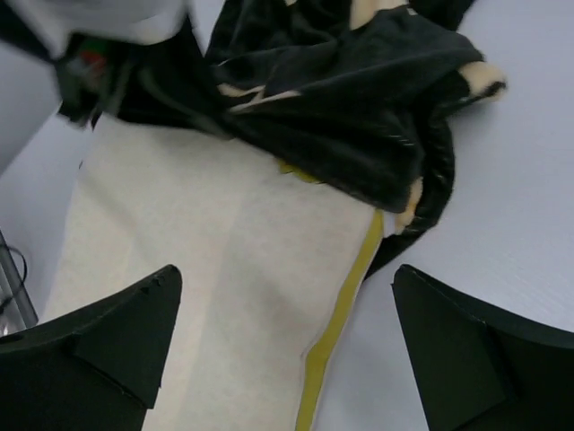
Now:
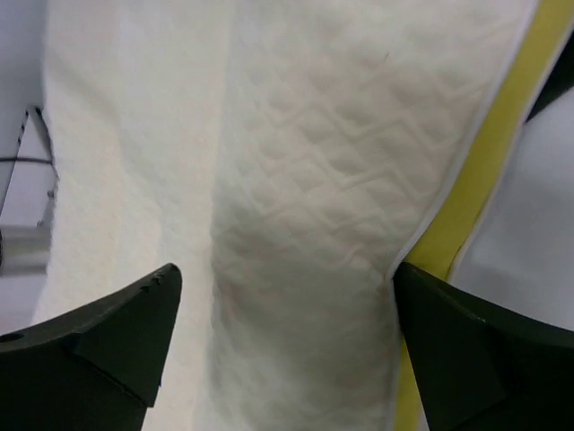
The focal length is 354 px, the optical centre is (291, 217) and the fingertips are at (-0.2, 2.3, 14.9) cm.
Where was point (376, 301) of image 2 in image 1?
[290, 373]
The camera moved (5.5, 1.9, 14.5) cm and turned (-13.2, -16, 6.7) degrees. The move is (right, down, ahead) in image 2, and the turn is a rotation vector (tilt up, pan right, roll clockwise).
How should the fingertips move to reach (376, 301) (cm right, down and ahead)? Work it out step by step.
Same point in image 1: (290, 373)
Lens distortion: small
With the camera's turn undone = (290, 373) rotated by (13.2, 16, -6.7) degrees = (401, 281)
Parallax in x = 401 - 376 = 25 px
Pixels from centre = 401 - 291 = 110 px
Depth = (focal length * move right - pixels from centre * move ahead) / parallax = (354 * 5.5 - 110 * 14.5) / 25 = (1947 - 1595) / 25 = 352 / 25 = 14.1 cm
Right of the camera = (x - centre x) * depth / focal length = (376 - 291) * 14.1 / 354 = 3.4 cm
Down from the camera = (y - centre y) * depth / focal length = (301 - 217) * 14.1 / 354 = 3.3 cm
From the fingertips = (right, down, depth) - fingertips = (3.4, 3.3, 14.1) - (-0.2, 2.3, 14.9) = (3.6, 1.0, -0.8) cm
If I closed now, would that point be between the fingertips? maybe
